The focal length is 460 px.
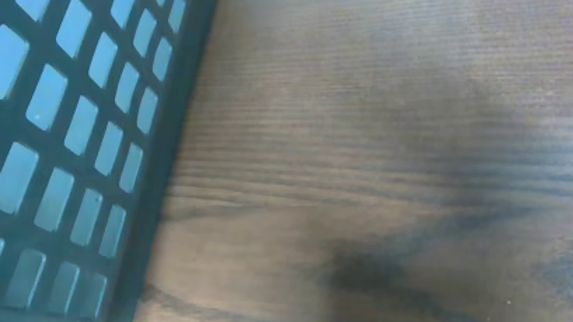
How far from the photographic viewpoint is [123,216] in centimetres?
23.0

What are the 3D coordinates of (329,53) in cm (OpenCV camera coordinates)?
(2.8, -6.8, 29.6)

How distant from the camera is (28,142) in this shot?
0.551ft

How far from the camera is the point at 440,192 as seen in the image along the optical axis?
23.6 cm

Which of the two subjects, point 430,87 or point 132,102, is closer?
point 132,102

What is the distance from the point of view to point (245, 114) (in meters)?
0.294

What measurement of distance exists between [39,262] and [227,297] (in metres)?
0.099

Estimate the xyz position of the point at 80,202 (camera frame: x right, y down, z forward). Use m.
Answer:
(-0.089, 0.018, 0.195)

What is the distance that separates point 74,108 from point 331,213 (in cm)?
13.5

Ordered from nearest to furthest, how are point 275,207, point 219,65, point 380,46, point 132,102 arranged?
point 132,102 < point 275,207 < point 380,46 < point 219,65

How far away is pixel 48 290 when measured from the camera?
177 mm

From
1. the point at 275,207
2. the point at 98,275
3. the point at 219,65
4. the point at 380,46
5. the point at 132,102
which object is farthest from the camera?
the point at 219,65

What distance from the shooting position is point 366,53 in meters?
0.288

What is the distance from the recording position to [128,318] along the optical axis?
250 millimetres

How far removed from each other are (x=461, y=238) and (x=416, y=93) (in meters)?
0.090

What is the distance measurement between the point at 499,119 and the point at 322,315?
140 mm

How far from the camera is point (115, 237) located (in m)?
0.225

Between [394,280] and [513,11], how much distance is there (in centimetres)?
17.4

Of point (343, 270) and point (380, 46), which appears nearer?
point (343, 270)

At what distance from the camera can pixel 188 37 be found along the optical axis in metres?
0.302

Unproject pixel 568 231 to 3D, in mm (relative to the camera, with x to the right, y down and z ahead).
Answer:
(132, 33, 210)
